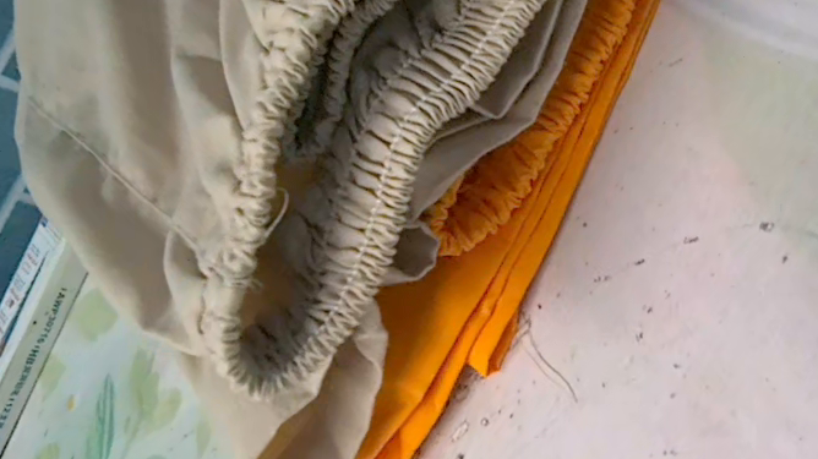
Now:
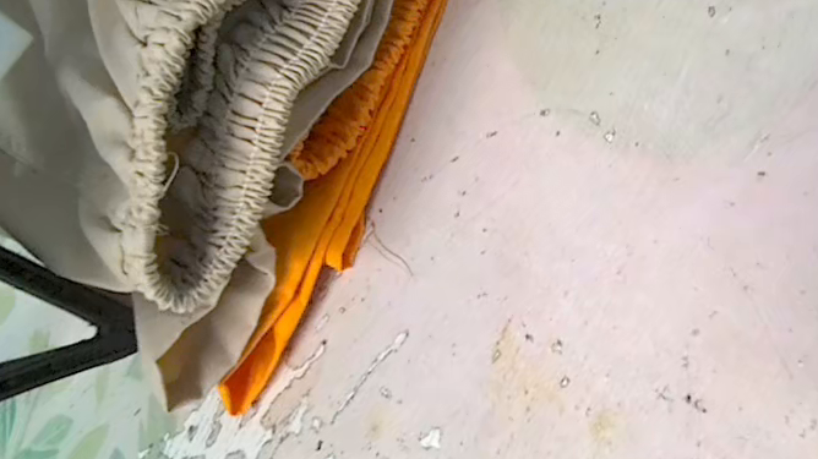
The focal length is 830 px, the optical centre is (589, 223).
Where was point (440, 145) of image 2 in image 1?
[620, 238]
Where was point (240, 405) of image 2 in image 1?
out of view
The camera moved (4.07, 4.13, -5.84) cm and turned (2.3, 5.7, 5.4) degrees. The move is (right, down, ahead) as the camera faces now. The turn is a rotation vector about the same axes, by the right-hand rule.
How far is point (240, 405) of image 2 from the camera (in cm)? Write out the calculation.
Match in image 1: out of view, so can't triangulate
Depth ~ 31.8 cm
